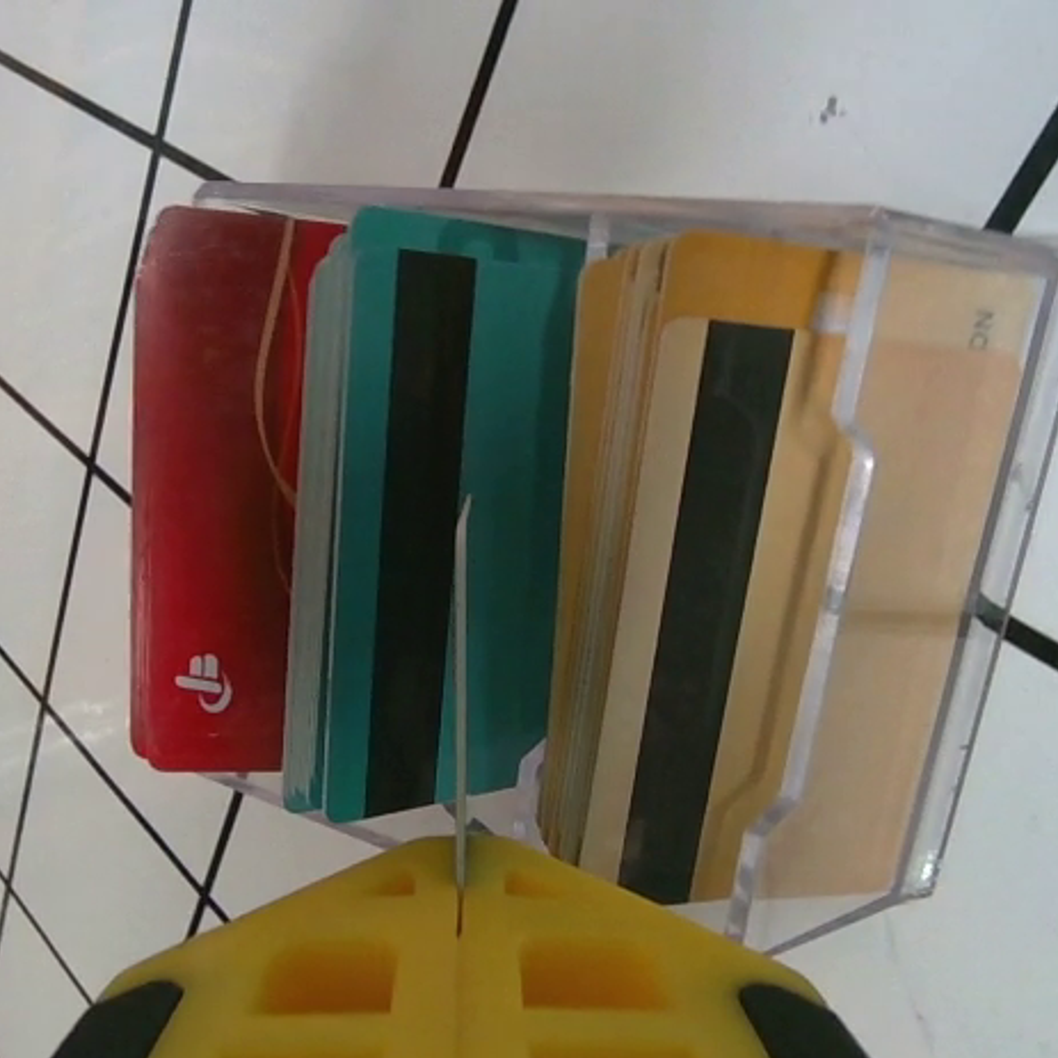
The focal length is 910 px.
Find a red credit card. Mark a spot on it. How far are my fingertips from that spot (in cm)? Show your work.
Where the fingertips would meet: pixel (461, 882), depth: about 9.4 cm
Red credit card: pixel (227, 275), depth: about 13.4 cm
Forward = object depth - fingertip depth = 13.4 - 9.4 = 4.0 cm
Right of the fingertips: about -3.4 cm
Down from the fingertips: about -7.6 cm
Straight-line distance = sqrt(forward^2 + right^2 + down^2) = sqrt(4.0^2 + (-3.4)^2 + (-7.6)^2) = 9.2 cm
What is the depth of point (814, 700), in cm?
12.5
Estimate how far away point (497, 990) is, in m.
0.06
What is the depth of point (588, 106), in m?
0.17
